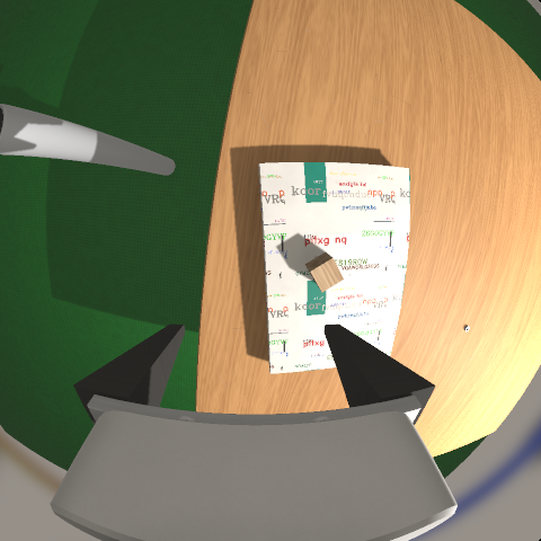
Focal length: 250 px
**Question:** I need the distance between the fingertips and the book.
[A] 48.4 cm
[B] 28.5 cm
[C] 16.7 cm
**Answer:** [C]

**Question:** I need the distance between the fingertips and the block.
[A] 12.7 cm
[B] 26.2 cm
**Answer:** [A]

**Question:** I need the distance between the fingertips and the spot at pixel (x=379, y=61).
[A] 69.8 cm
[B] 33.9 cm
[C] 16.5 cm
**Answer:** [B]

